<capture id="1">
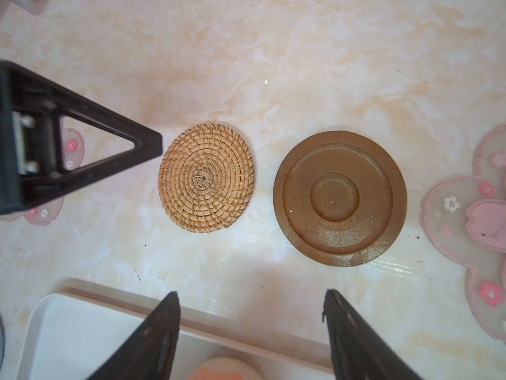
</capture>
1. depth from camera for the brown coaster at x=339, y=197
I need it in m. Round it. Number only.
0.19
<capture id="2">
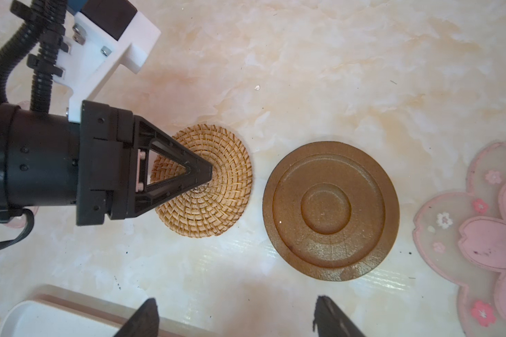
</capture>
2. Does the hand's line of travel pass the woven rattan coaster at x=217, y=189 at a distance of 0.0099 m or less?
No.
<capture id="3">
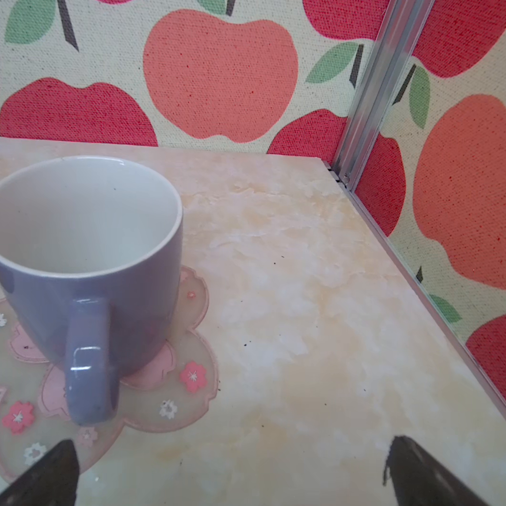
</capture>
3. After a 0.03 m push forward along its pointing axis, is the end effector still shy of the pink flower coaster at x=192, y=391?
Yes.
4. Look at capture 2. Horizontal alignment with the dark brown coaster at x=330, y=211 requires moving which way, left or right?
right
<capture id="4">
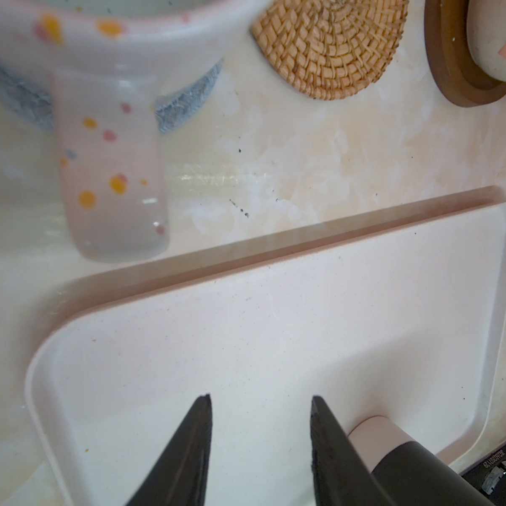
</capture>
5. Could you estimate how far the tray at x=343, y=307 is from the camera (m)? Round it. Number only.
0.21
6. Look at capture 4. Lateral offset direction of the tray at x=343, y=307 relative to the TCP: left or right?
right
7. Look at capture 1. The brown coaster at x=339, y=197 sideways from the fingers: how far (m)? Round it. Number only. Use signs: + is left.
-0.08
